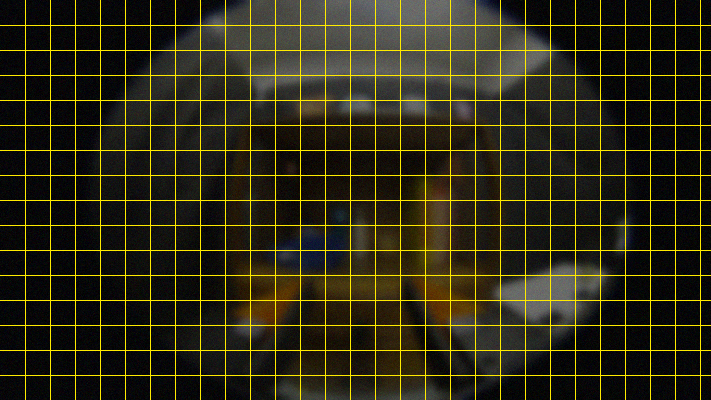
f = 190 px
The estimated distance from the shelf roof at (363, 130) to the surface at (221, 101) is 101.0 centimetres.
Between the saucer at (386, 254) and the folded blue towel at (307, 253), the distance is 26.5 centimetres.
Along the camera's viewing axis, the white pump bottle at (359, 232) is 63.0 centimetres out.
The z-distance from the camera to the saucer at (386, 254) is 57.5 centimetres.
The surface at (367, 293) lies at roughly 29.8 centimetres from the camera.
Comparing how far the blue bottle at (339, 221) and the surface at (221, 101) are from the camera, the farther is the surface at (221, 101).
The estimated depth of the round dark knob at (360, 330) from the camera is 26.0 centimetres.
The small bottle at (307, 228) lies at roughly 63.9 centimetres from the camera.
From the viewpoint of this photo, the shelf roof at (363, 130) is 43.9 centimetres away.
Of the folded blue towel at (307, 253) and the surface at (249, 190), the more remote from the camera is the surface at (249, 190).
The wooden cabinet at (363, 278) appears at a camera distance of 37.4 centimetres.
